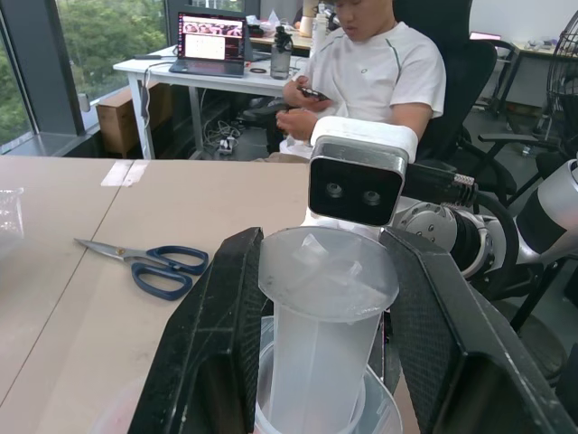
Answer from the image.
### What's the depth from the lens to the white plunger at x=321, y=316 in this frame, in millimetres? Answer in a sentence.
The white plunger at x=321, y=316 is at a depth of 88 mm.

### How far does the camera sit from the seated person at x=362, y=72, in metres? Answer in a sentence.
Measured from the camera, the seated person at x=362, y=72 is 1.037 m away.

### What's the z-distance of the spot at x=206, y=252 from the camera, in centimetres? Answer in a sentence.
The estimated depth of the spot at x=206, y=252 from the camera is 42.6 cm.

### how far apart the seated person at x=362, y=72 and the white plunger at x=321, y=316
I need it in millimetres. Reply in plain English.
Straight-line distance, the seated person at x=362, y=72 to the white plunger at x=321, y=316: 1068 mm.

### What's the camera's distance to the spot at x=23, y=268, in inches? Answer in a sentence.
The range from the camera to the spot at x=23, y=268 is 15.2 in.

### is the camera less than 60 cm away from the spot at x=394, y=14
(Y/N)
N

